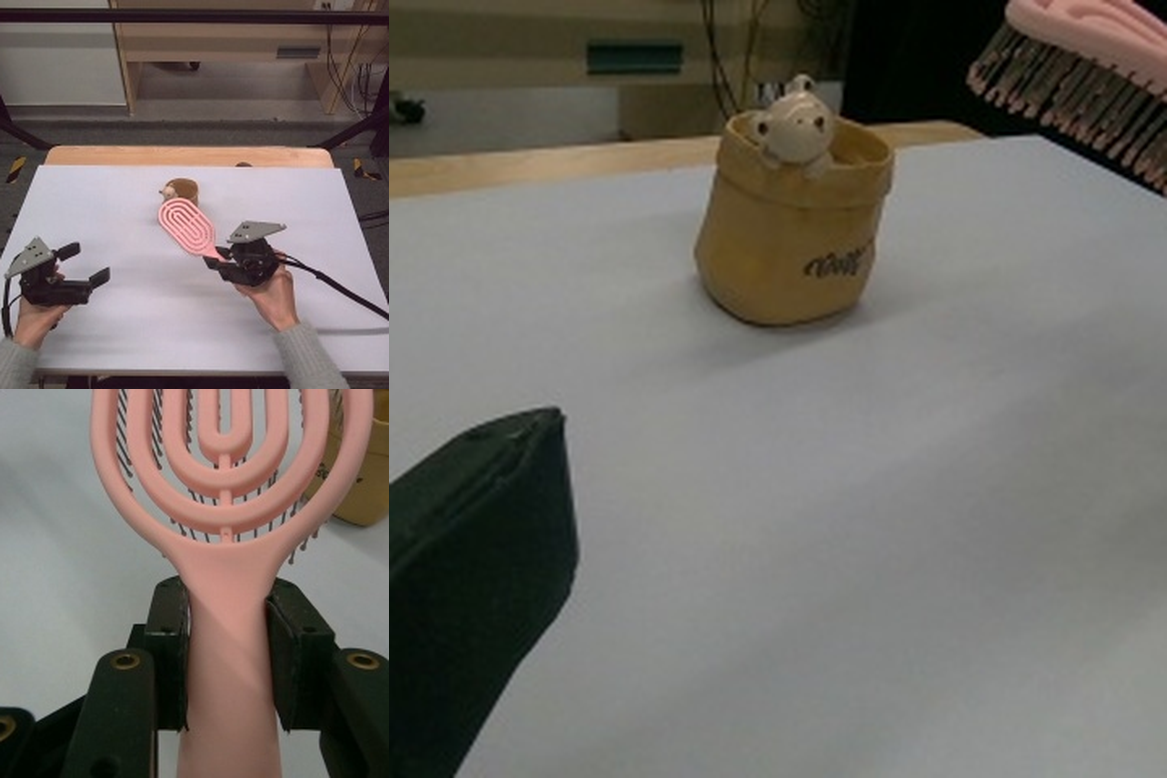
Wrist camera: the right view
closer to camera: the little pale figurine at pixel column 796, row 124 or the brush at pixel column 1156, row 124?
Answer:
Going with the brush.
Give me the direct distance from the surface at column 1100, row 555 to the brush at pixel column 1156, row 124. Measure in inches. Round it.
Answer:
I get 6 inches.
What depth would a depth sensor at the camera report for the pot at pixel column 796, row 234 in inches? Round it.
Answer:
Maybe 12 inches.
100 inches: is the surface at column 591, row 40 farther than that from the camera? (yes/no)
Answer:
no
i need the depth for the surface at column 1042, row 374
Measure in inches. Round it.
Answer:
About 13 inches from the camera.
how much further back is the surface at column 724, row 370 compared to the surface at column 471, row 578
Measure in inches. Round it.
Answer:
That's about 9 inches.
